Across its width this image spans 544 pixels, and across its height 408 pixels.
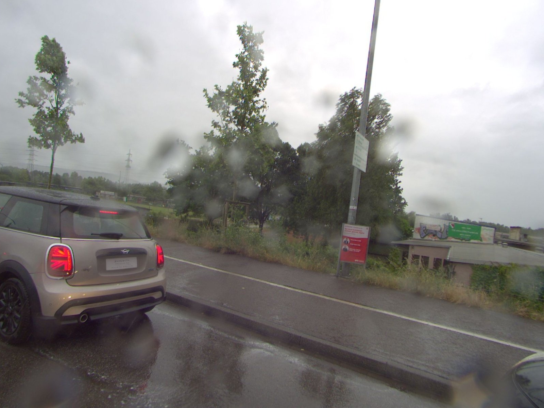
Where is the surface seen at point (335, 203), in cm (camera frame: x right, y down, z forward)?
(628, -2, 3365)

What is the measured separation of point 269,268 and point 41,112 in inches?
600

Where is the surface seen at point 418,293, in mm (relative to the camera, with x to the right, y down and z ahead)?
(3162, 1872, 7444)

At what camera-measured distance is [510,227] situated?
5781 cm

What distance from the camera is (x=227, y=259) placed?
876 cm

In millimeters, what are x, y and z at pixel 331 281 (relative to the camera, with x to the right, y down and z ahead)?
(1324, 1668, 7593)

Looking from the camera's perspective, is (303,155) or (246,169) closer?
(246,169)

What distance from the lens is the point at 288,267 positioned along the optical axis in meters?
8.61

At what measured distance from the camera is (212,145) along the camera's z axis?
1016 cm

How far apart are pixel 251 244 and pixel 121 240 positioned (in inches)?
234

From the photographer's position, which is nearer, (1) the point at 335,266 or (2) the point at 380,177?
(1) the point at 335,266

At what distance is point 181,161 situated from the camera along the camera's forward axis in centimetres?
4255

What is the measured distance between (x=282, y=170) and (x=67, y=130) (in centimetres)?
2708

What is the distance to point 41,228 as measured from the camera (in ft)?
10.6

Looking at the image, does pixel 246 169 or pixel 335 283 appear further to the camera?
pixel 246 169

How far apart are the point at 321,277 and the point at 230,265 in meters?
2.20

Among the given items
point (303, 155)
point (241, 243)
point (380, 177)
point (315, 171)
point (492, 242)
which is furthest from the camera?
point (492, 242)

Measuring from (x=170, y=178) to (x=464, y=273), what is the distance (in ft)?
114

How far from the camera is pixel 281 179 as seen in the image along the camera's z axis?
131 ft

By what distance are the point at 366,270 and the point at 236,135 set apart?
5.26 m

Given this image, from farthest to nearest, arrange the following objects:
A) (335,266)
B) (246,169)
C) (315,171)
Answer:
(315,171) → (246,169) → (335,266)

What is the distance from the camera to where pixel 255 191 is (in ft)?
136

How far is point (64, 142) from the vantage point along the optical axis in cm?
1660
